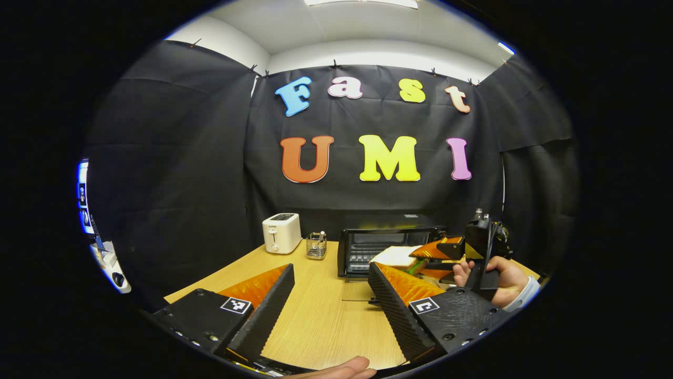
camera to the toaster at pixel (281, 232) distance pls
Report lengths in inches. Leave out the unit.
25.4
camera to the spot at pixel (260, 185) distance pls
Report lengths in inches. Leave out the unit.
37.8
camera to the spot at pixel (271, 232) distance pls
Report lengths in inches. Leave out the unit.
25.1
